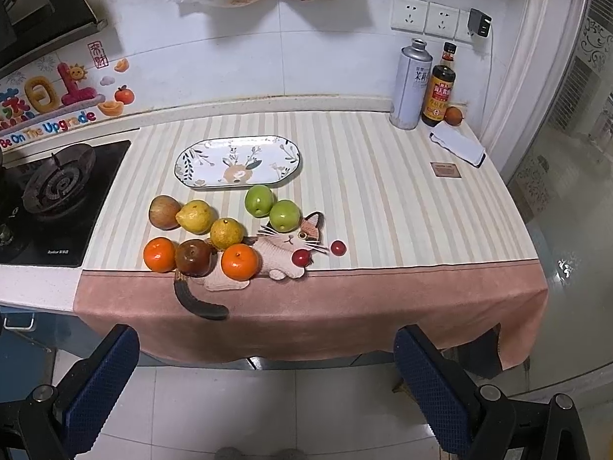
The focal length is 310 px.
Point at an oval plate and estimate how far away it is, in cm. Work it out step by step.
Pixel: (244, 160)
Opposite edges: (175, 165), (299, 158)
Size in pixels = sqrt((299 - 175)**2 + (165 - 158)**2) = 124 px
Physical size ~ 28.4 cm
Depth = focal length * physical size / size in pixels = 310 * 28.4 / 124 = 71.0 cm
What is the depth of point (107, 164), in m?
0.75
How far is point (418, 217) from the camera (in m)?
0.57
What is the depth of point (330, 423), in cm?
102.5
